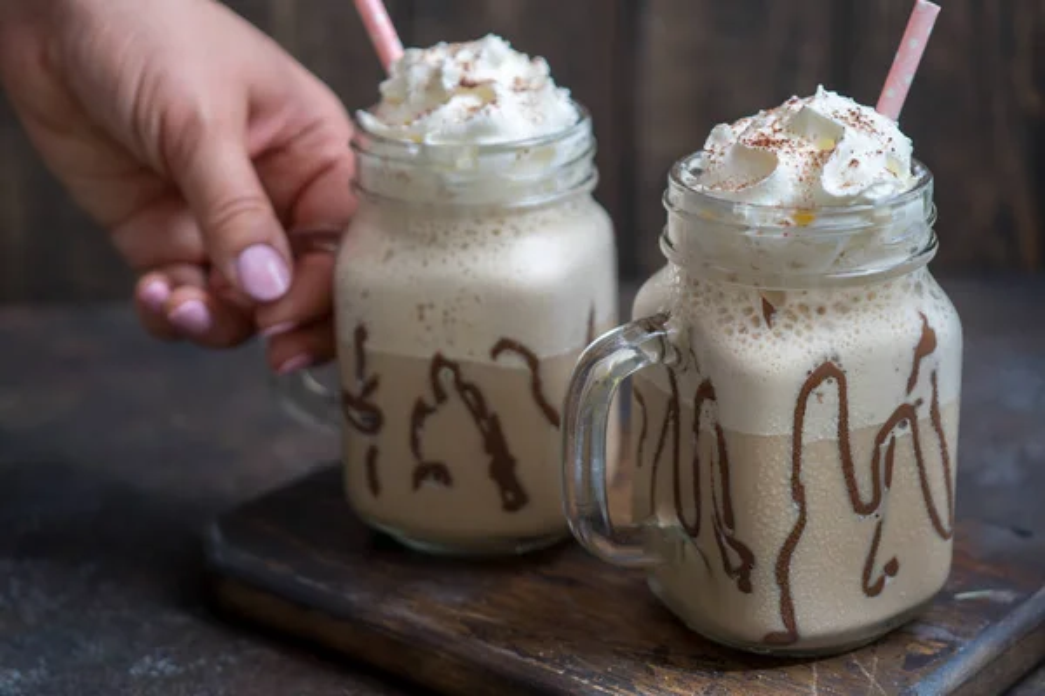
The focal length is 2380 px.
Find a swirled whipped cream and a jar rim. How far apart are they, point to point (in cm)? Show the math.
Swirled whipped cream: at (469, 96), depth ≈ 71.6 cm
Jar rim: at (786, 211), depth ≈ 62.5 cm
Gap in the image plane ≈ 9.4 cm
Depth gap = 71.6 - 62.5 = 9.1 cm
Distance = sqrt(gap in the image plane^2 + depth gap^2) = sqrt(9.4^2 + 9.1^2) = 13.1 cm
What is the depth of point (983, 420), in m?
0.870
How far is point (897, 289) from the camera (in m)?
0.643
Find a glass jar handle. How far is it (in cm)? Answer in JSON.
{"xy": [593, 439], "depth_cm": 66.6}
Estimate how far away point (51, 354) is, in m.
0.970
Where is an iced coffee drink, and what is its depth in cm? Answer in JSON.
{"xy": [793, 387], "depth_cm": 62.9}
